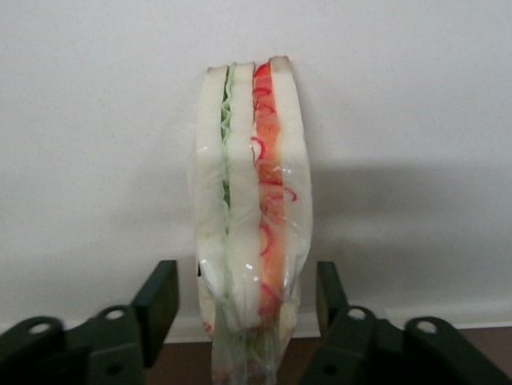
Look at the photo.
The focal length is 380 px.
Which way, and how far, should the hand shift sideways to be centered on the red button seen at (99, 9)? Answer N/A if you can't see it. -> N/A
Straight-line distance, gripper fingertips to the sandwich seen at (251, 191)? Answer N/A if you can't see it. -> The straight-line distance between the gripper tips and the sandwich seen at (251, 191) is 0.041m.
